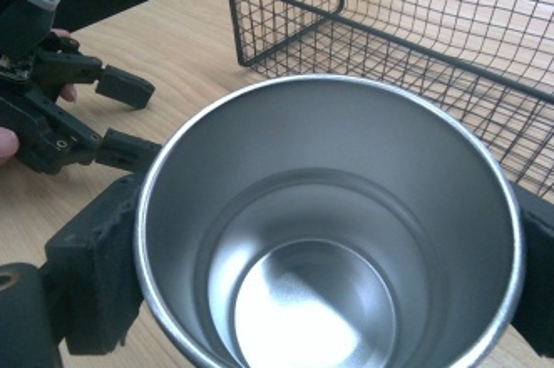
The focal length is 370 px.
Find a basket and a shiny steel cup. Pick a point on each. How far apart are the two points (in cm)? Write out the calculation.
Basket: pixel (502, 40), depth ≈ 31.7 cm
Shiny steel cup: pixel (328, 240), depth ≈ 12.1 cm
Offset in the image plane ≈ 22.5 cm
Depth offset = 31.7 - 12.1 = 19.6 cm
Total distance = sqrt(offset in the image plane^2 + depth offset^2) = sqrt(22.5^2 + 19.6^2) = 29.8 cm
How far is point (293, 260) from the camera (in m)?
0.12
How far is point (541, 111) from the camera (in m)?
0.27
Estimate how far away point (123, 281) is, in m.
0.07
